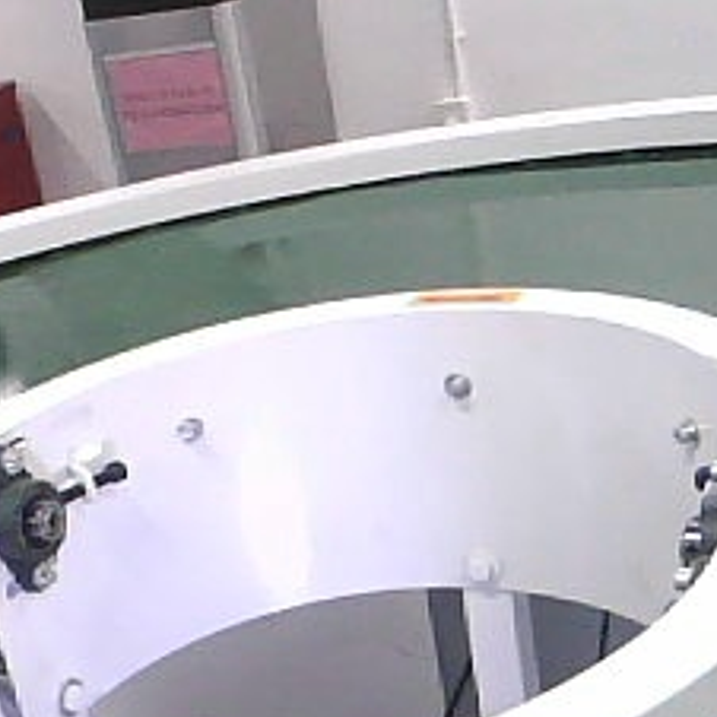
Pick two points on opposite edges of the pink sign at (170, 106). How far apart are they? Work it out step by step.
True size ~ 20.3 cm
Endpoints: (164, 53), (175, 148)
Apparent size = sqrt((175 - 164)**2 + (148 - 53)**2) = 96 px
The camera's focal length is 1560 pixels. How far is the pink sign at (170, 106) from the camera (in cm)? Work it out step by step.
Distance = focal length * true size / apparent size = 1560 * 20.3 / 96 = 329.9 cm
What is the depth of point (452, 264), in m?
1.307
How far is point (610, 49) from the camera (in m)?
3.465
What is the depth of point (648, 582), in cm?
100.9
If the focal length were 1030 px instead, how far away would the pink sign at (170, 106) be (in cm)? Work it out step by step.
Distance = focal length * true size / apparent size = 1030 * 20.3 / 96 = 217.8 cm
